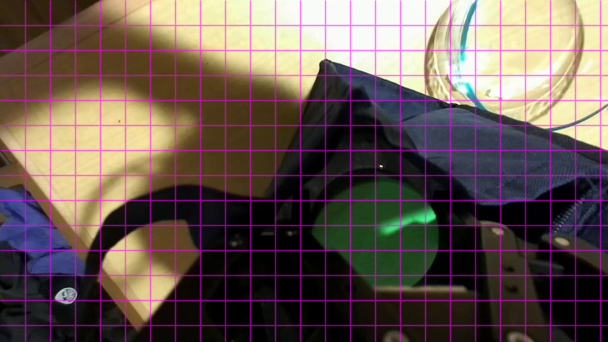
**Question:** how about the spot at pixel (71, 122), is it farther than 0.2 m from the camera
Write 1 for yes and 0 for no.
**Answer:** 1

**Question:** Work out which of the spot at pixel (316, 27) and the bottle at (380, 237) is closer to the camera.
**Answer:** The bottle at (380, 237).

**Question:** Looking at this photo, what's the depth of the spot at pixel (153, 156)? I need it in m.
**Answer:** 0.386 m.

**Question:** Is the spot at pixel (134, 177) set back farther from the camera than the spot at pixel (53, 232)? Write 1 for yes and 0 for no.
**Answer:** 0

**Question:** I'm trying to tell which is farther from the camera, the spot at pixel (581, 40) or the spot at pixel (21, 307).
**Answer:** The spot at pixel (21, 307).

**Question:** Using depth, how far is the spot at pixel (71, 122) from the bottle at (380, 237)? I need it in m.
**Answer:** 0.372 m.

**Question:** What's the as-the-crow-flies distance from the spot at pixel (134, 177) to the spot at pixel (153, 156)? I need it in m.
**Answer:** 0.035 m.

